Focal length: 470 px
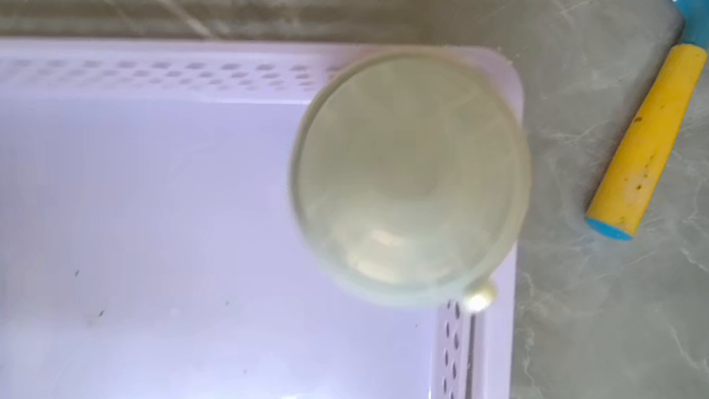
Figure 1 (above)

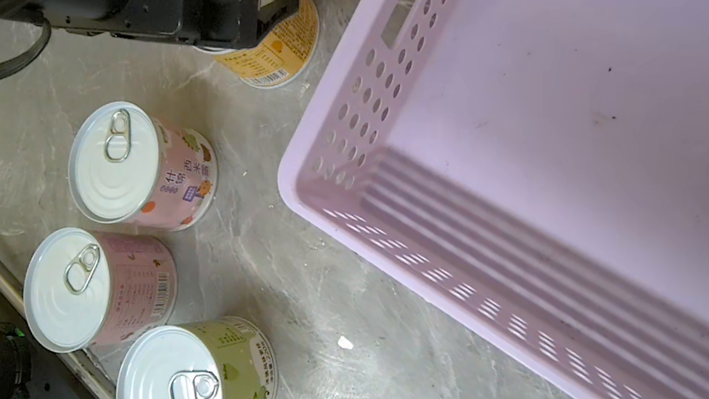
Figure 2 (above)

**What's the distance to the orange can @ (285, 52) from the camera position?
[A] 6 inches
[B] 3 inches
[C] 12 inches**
C

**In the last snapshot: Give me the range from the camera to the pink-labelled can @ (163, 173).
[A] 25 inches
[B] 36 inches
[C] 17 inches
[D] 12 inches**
D

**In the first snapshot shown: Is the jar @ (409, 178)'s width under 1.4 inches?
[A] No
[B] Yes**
A

